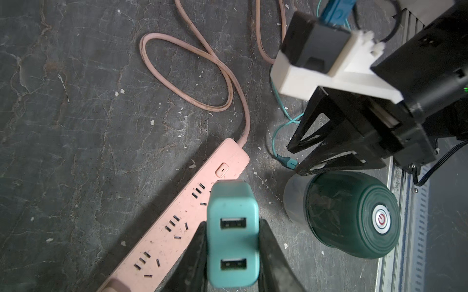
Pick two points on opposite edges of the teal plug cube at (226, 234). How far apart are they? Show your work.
Actual size ≈ 2.6 cm
Opposite edges: (206, 234), (259, 234)
Apparent size = 259 − 206 = 53 px
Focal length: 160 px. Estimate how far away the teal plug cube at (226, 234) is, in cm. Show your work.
Depth = focal length × actual size ÷ apparent size = 160 × 2.6 ÷ 53 = 7.8 cm
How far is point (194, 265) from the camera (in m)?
0.068
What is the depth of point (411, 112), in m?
0.120
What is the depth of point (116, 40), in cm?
21.6
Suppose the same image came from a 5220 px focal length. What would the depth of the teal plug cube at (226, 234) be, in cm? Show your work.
Depth = focal length × actual size ÷ apparent size = 5220 × 2.6 ÷ 53 = 256.1 cm
